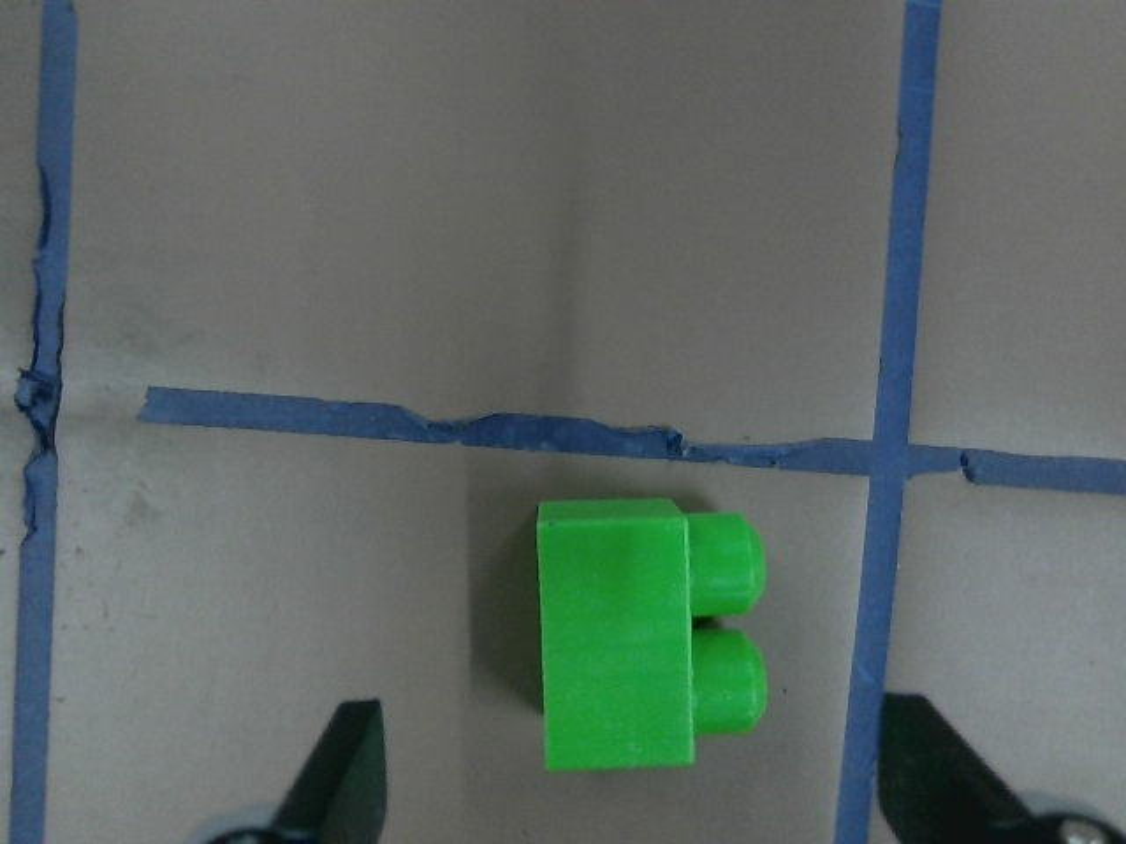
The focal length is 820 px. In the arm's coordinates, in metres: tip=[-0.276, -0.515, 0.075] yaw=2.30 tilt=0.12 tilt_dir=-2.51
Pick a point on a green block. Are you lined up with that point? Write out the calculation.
Green block: at (634, 654)
Spot straight below the gripper: (613, 656)
Offset right in the picture ≈ 0.006 m
Offset up in the picture ≈ 0.000 m
Picture right, in the arm's axes = (cos(yaw), sin(yaw)) = (cos(2.30), sin(2.30)) = (-0.666, 0.746)
Picture up, in the arm's axes = (-sin(yaw), cos(yaw)) = (-0.746, -0.666)
Move = offset right × picture right + offset up × picture up = 0.006 × (-0.666, 0.746) + 0.000 × (-0.746, -0.666) = (-0.004, 0.004) m
Target = tip + move = (-0.276, -0.515) + (-0.004, 0.004) = (-0.280, -0.511) m
Length of the move = √((-0.004)² + 0.004²) = 0.006 m
Lined up (within 0.02 m)? 0.006 < 0.02, so yes
